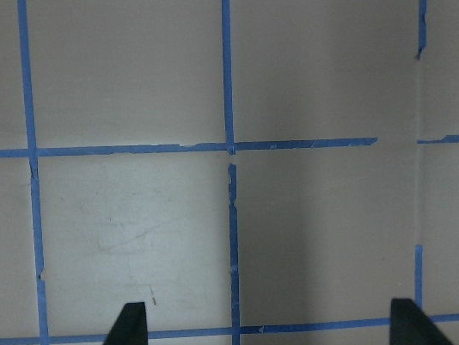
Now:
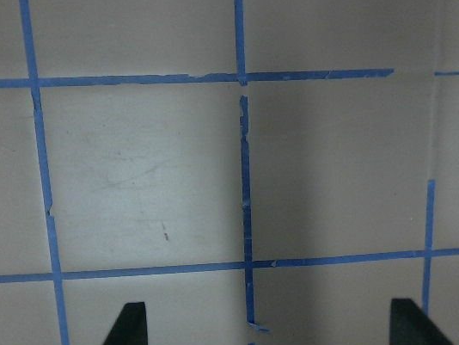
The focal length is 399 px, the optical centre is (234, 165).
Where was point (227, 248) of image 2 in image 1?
[214, 313]
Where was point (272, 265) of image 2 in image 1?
[260, 331]
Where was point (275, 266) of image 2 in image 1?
[262, 332]
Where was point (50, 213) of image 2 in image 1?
[41, 278]
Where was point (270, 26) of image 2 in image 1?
[256, 99]
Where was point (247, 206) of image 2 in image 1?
[235, 271]
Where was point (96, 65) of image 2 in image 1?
[91, 136]
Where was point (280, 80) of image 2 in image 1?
[267, 149]
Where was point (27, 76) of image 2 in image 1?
[26, 146]
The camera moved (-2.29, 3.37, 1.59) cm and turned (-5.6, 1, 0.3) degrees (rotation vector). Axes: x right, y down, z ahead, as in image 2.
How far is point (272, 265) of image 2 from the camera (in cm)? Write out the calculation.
Match in image 1: (260, 331)
Lens distortion: small
Corrected for the turn = (260, 331) rotated by (5.6, -1, -0.3) degrees = (253, 287)
Disparity in y = 287 - 265 = 22 px
Pixels from centre = 287 - 165 = 122 px
Depth = (focal length * move down - pixels from centre * move ahead) / disparity = (399 * 3.37 - 122 * 1.59) / 22 = (1344.63 - 193.98) / 22 = 1150.65 / 22 = 52.3 cm
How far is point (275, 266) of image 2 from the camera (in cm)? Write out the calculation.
Match in image 1: (262, 332)
Lens distortion: small
Corrected for the turn = (262, 332) rotated by (5.6, -1, -0.3) degrees = (255, 288)
Disparity in y = 288 - 266 = 22 px
Pixels from centre = 288 - 165 = 123 px
Depth = (focal length * move down - pixels from centre * move ahead) / disparity = (399 * 3.37 - 123 * 1.59) / 22 = (1344.63 - 195.57) / 22 = 1149.06 / 22 = 52.2 cm
